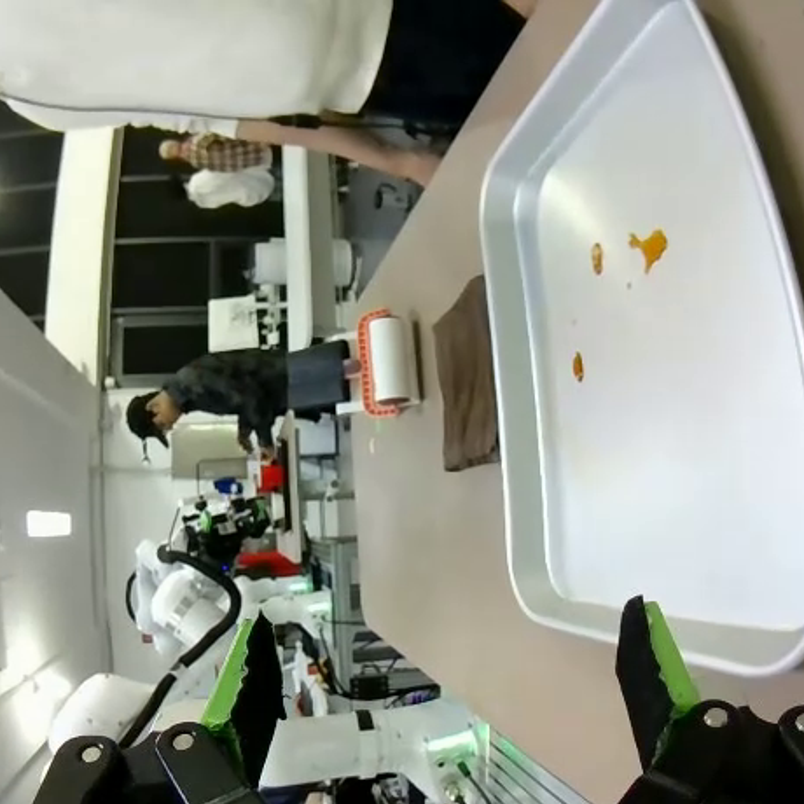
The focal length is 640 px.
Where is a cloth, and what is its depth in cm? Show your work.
Position in the image: (464, 348)
Endpoints: (459, 297), (472, 465)
Span in the image = √((472 - 459)² + (465 - 297)²) = 169 px
Real span ≈ 16.2 cm
Depth = focal length · real span / span in the image = 640 · 16.2 / 169 = 61.3 cm
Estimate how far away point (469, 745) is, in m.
0.907
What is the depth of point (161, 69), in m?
0.597
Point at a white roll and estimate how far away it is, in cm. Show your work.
Position in the image: (390, 345)
Endpoints: (389, 317), (391, 404)
Span in the image = √((391 - 389)² + (404 - 317)²) = 87 px
Real span ≈ 10.7 cm
Depth = focal length · real span / span in the image = 640 · 10.7 / 87 = 78.7 cm
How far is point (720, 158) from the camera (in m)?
0.246
